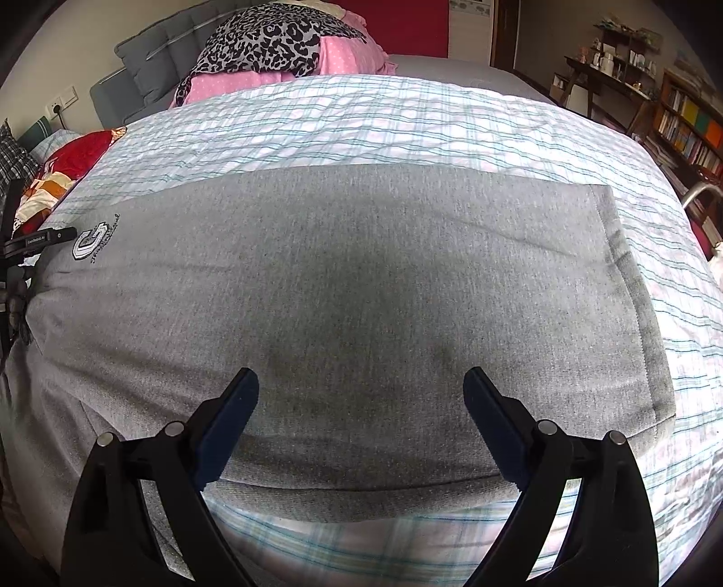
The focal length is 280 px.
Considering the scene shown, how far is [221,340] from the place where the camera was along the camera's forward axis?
0.491 feet

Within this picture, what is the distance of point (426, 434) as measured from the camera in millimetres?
115

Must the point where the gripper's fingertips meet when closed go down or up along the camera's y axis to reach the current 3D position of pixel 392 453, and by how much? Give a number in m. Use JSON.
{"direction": "down", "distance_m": 0.035}

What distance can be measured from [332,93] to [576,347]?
1.516ft

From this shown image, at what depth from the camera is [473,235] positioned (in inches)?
7.20

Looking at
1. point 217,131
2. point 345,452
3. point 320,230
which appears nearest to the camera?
point 345,452

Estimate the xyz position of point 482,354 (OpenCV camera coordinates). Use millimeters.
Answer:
(66, 31, 136)

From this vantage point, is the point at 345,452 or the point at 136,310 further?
the point at 136,310

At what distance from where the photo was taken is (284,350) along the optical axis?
0.14m

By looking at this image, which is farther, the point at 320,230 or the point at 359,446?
the point at 320,230

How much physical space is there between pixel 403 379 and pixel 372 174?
170 mm

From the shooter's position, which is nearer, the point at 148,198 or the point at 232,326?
the point at 232,326

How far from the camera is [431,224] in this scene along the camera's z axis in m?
0.19

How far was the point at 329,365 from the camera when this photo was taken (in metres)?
0.14

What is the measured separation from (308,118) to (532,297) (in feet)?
1.20

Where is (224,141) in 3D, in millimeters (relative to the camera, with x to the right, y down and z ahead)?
(-201, -231, 337)

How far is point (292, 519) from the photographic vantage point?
0.309ft

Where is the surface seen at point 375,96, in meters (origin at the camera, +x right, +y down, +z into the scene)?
(0.026, -0.301, 0.343)

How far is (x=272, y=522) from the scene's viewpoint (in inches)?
3.71

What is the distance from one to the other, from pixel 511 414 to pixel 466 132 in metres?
0.33

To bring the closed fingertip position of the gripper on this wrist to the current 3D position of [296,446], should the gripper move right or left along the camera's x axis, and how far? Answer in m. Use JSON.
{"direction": "left", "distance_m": 0.030}

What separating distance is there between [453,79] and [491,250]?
1524 mm

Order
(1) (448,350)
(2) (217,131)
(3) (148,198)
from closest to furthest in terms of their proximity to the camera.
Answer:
(1) (448,350)
(3) (148,198)
(2) (217,131)

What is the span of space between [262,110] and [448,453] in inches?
19.27

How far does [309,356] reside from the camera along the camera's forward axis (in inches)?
5.57

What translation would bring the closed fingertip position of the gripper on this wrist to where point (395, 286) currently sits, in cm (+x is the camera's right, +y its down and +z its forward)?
(2.1, -4.2, 3.3)

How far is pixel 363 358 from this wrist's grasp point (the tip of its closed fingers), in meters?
0.01
